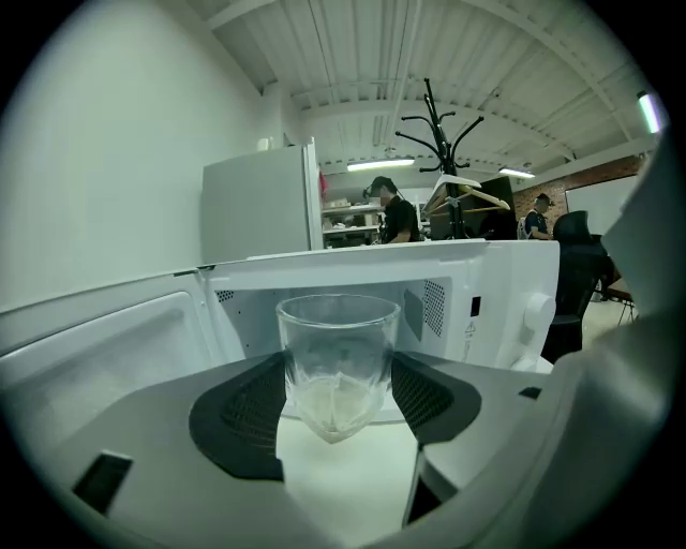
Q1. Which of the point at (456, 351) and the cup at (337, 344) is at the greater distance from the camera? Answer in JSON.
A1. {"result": "point at (456, 351)"}

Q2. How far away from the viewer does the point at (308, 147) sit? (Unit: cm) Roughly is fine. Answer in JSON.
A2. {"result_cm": 57}

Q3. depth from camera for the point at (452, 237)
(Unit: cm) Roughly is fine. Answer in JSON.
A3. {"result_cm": 58}

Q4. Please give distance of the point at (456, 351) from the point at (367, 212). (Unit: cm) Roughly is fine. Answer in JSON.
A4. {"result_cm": 358}

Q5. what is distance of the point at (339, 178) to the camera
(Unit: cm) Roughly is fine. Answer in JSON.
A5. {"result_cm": 329}

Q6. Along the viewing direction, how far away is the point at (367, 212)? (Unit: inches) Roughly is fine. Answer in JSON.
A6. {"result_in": 134}

